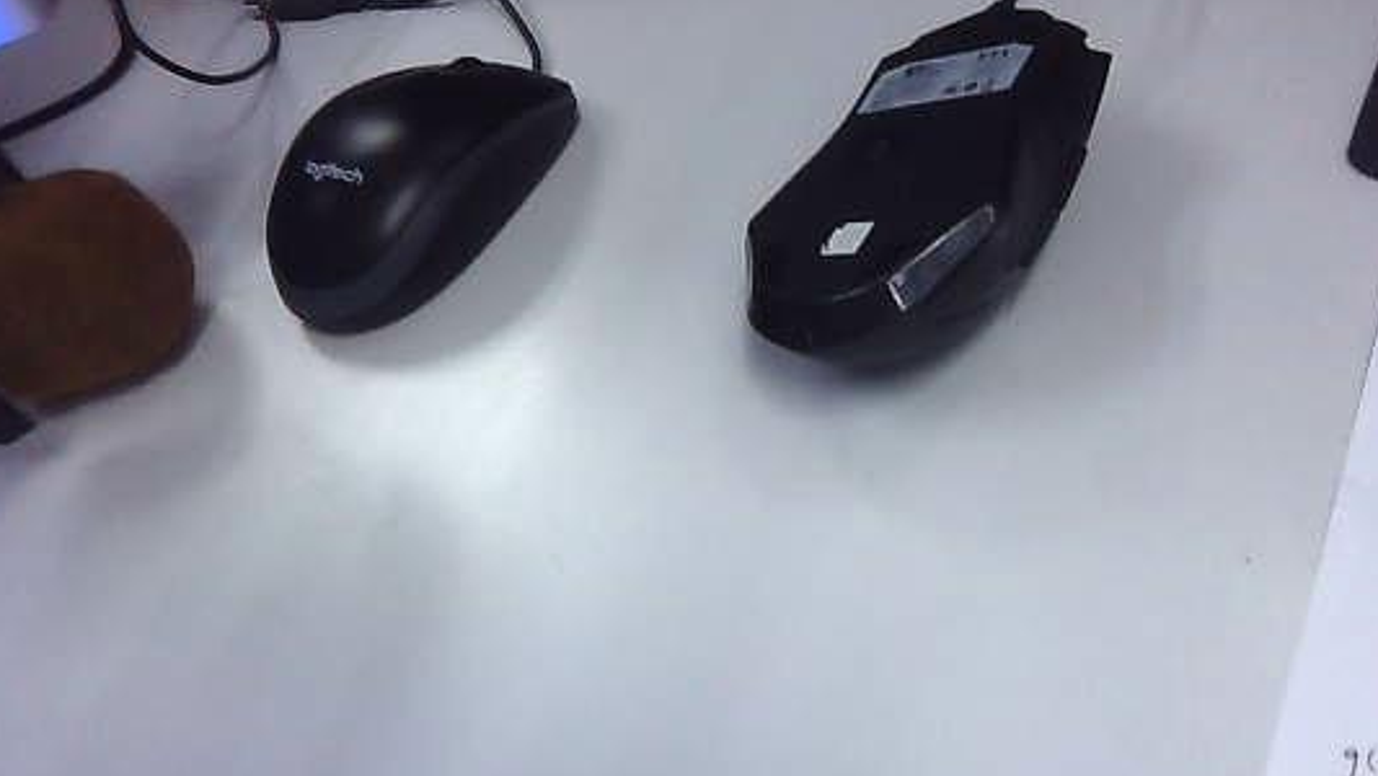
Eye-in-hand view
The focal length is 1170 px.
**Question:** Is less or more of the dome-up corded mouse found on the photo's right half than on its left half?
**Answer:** less

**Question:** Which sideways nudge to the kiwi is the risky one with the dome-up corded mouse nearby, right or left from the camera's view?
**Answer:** right

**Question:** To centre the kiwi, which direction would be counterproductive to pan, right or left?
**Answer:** right

